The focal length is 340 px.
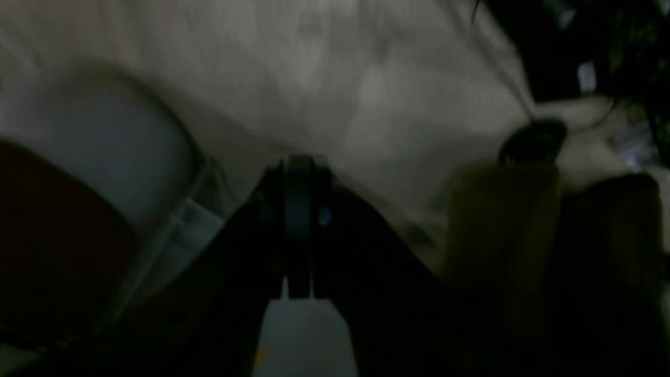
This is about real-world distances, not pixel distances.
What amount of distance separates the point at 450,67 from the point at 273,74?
439mm

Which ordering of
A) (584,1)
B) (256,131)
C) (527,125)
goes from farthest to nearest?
(256,131) > (527,125) > (584,1)

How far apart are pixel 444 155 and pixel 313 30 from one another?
0.46 meters

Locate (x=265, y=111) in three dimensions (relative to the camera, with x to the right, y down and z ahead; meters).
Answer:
(-0.211, -0.229, 1.007)

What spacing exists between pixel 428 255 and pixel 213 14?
1.07 meters

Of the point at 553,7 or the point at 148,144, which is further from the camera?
the point at 148,144

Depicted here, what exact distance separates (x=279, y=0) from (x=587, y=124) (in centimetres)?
70.7

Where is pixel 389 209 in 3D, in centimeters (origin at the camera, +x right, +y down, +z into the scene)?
(19.2, 7.6, 120.1)

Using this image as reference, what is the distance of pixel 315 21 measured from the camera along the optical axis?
73.9 centimetres

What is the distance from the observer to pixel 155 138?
3.512 ft

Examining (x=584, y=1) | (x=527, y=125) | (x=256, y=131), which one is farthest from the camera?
(x=256, y=131)

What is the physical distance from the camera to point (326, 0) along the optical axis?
2.287ft

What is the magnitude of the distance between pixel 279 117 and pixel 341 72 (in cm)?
26.8

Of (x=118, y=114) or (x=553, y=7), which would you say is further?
(x=118, y=114)

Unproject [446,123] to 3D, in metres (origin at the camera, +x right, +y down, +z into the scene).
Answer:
(0.275, -0.159, 0.841)

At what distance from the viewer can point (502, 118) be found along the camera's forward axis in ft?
2.56

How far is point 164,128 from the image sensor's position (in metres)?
1.10

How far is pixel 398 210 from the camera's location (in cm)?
118.2

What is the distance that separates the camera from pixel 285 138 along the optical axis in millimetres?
1071

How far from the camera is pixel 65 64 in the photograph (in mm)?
1102

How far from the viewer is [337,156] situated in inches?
41.91

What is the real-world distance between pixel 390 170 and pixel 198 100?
640 mm

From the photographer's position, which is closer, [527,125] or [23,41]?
[527,125]
